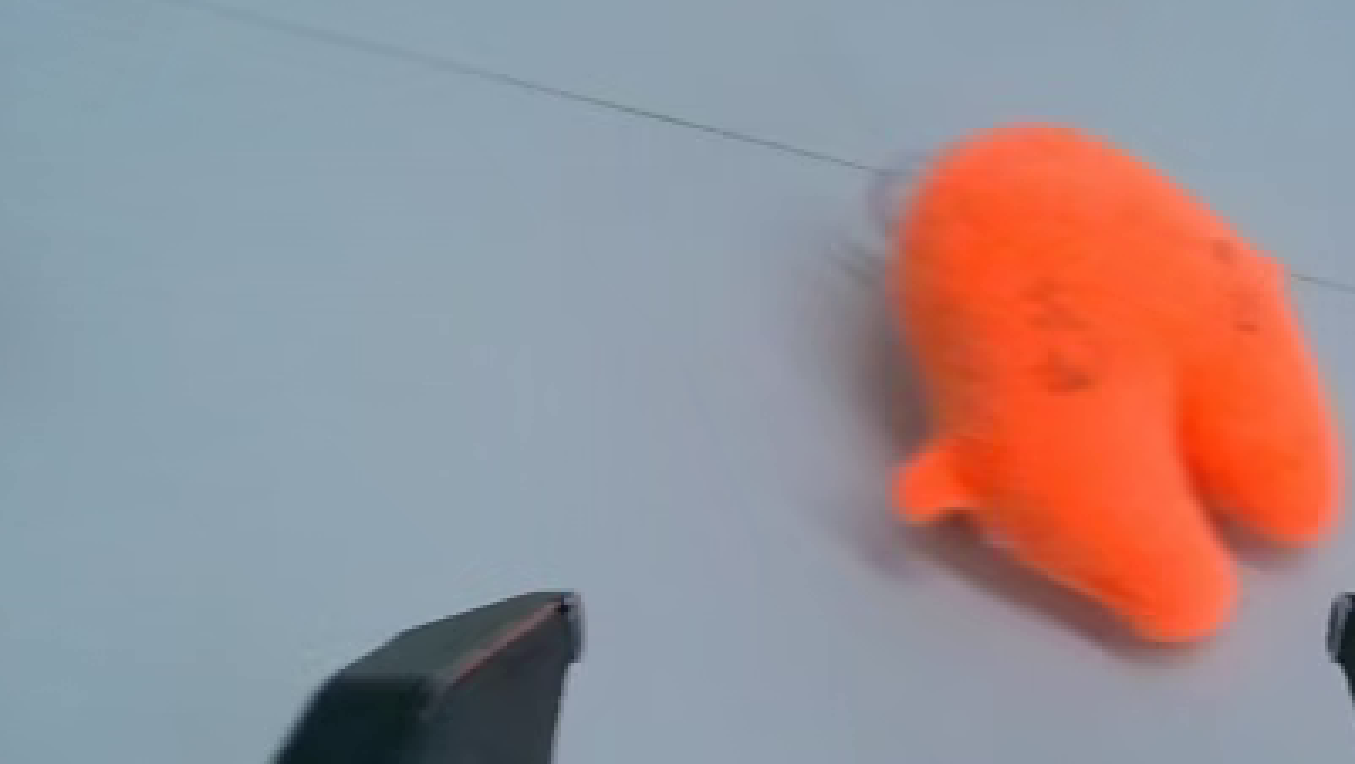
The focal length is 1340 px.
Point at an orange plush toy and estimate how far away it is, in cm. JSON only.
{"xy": [1106, 390], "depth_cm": 23.0}
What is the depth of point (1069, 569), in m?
0.23
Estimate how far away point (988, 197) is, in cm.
23.6
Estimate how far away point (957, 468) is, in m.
0.23
